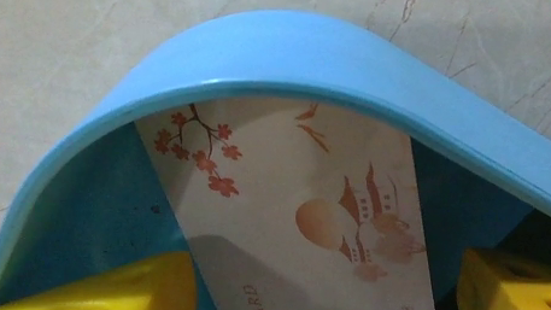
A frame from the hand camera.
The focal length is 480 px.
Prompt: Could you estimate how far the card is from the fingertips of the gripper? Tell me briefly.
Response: Estimated at 1.9 centimetres.

